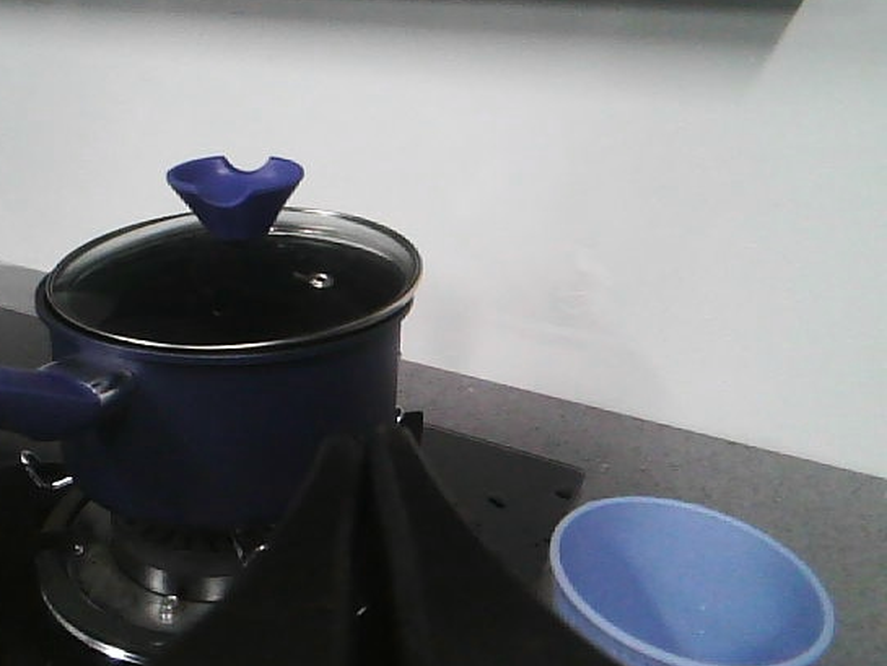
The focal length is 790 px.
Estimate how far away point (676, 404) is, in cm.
56.8
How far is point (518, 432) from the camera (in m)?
0.55
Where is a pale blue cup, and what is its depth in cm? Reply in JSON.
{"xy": [692, 608], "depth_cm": 30.4}
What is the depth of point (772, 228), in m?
0.51
